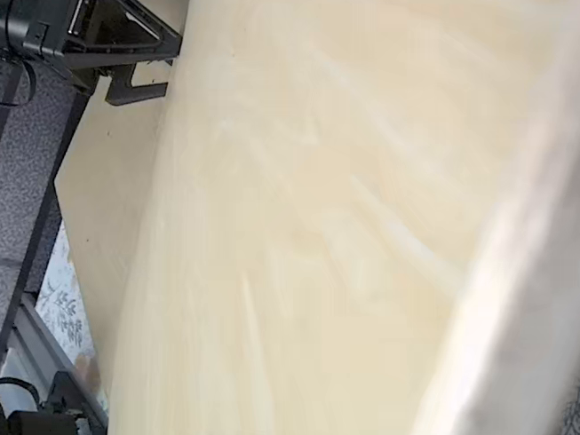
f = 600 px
Input: Find the depth of pixel x=102, y=278.
Output: ~0.560 m
Input: Find the depth of pixel x=436, y=10.
Output: ~0.055 m
Input: Find the depth of pixel x=79, y=245.
Output: ~0.626 m
